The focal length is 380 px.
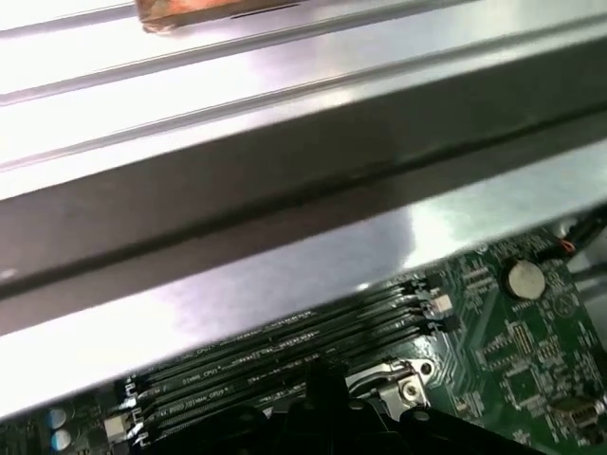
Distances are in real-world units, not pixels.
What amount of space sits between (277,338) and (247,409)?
75mm

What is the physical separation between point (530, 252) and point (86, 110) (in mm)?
259

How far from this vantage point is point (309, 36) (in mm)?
234

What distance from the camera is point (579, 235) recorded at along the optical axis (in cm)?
21.8

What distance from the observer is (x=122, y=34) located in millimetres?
222

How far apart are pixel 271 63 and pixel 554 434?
25.4 centimetres

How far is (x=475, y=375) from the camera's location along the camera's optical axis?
18.7 cm

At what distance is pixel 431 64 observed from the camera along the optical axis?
238 millimetres

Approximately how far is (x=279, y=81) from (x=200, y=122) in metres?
0.054

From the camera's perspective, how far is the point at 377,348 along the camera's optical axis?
18.2 cm

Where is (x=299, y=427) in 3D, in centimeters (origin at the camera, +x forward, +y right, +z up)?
(9.7, -0.1, -5.0)

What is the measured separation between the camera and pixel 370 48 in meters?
0.237

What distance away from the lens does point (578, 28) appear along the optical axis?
253 millimetres

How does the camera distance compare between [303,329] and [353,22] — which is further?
[353,22]

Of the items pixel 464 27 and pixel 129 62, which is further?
pixel 464 27

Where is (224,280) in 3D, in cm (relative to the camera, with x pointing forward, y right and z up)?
(3.5, -0.7, -0.4)

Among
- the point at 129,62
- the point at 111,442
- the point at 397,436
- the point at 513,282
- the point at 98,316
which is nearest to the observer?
the point at 98,316
